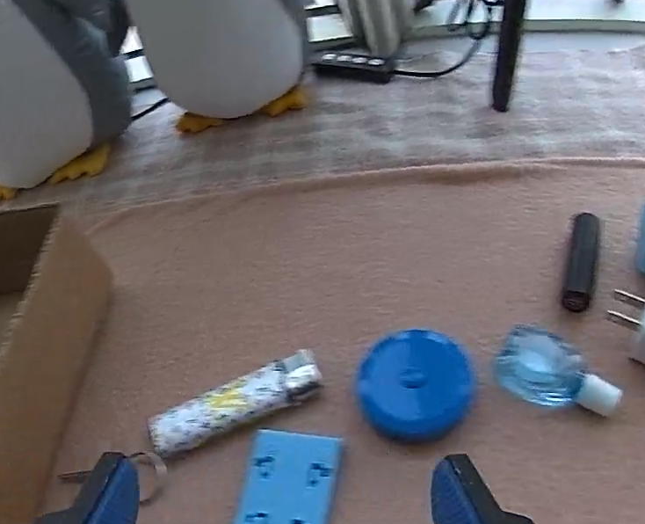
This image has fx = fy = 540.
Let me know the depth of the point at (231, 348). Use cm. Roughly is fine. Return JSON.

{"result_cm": 27}

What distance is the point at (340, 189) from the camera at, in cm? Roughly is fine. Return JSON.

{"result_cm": 33}

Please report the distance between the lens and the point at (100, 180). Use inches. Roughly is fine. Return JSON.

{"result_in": 16}

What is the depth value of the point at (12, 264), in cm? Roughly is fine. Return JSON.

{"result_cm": 32}

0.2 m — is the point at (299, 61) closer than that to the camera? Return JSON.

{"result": false}

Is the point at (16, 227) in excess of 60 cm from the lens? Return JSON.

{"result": false}

